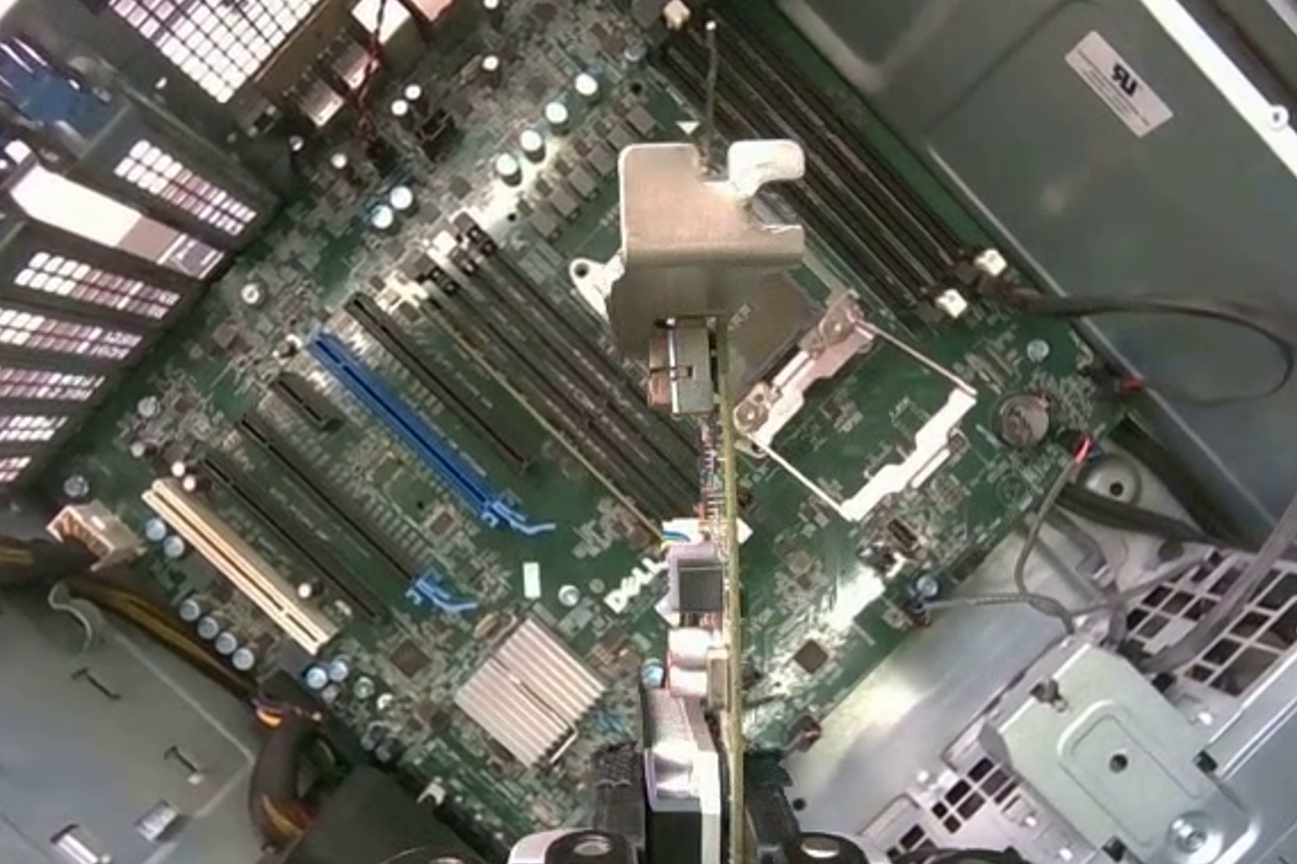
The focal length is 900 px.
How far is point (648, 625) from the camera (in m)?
0.352
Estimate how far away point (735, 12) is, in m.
0.328
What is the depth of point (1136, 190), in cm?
26.0
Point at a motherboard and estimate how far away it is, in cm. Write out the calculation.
Pixel: (402, 482)
Edge pixels: (298, 149), (865, 671)
Span in the image = sqrt((865 - 298)^2 + (671 - 149)^2) = 771 px
Actual span ≈ 29.2 cm
Distance from the camera = focal length * actual span / span in the image = 900 * 29.2 / 771 = 34.1 cm
